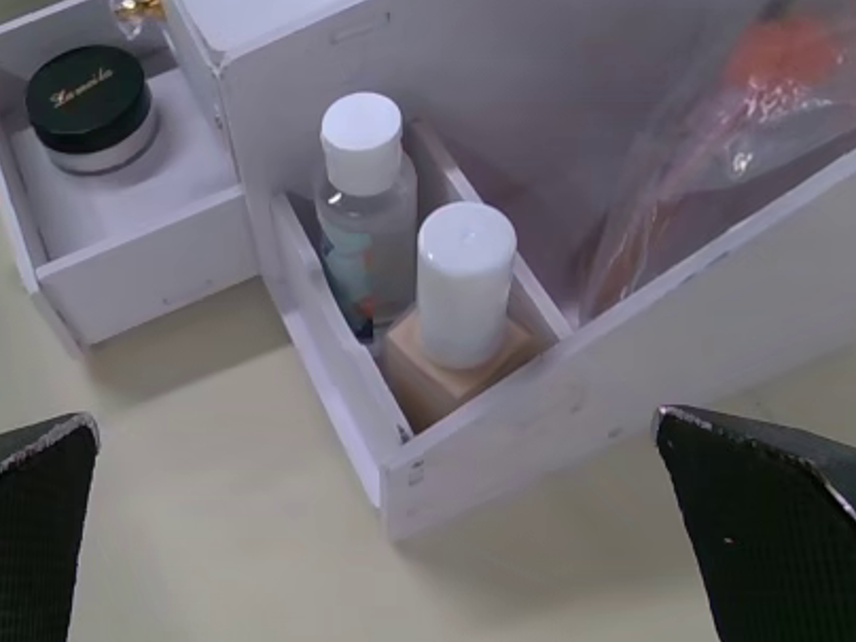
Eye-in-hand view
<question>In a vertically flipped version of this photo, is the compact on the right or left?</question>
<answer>left</answer>
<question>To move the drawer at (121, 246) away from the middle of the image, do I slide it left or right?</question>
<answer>left</answer>
